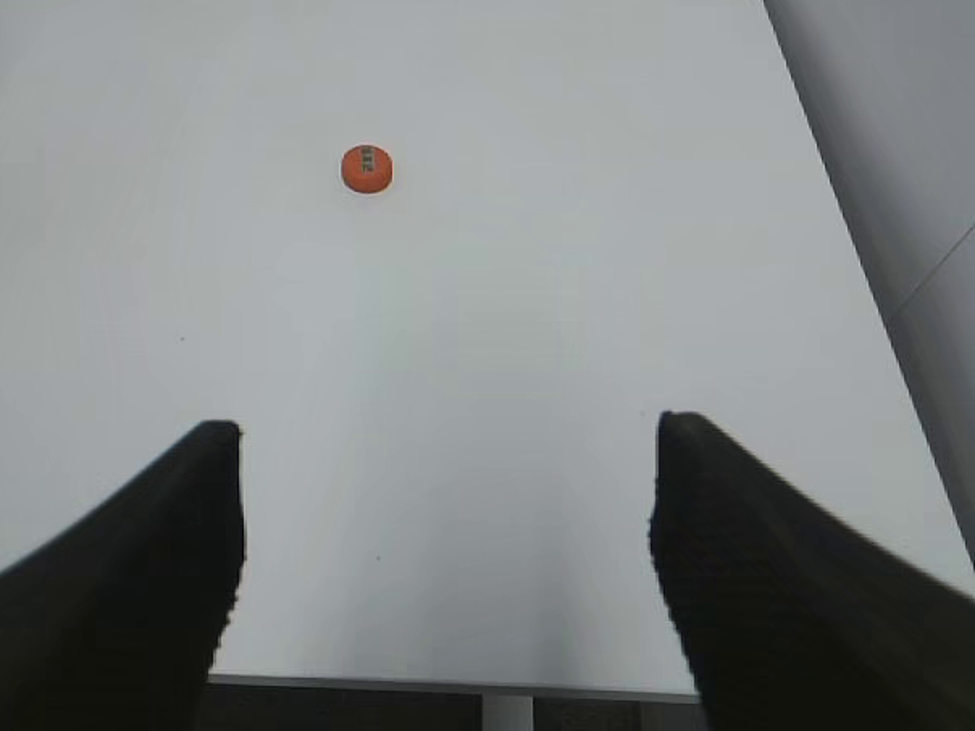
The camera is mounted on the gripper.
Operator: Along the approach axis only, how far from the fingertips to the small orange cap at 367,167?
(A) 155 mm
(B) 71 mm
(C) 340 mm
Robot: C
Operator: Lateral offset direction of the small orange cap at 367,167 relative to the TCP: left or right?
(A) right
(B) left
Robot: B
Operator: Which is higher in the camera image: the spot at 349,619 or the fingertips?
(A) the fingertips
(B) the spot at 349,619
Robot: A
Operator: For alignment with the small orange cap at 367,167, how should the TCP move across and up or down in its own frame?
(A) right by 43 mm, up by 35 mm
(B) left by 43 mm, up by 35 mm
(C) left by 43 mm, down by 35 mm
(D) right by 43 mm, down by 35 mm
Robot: C
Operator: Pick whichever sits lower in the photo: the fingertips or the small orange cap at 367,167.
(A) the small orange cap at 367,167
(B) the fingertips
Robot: B
